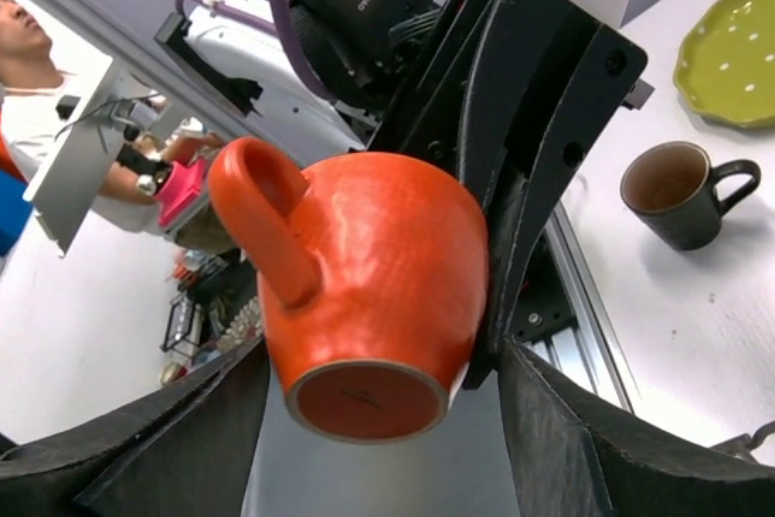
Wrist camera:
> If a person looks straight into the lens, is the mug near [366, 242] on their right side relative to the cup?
Yes.
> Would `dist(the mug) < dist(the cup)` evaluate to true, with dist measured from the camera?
Yes.
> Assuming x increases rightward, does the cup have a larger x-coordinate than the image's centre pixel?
Yes.
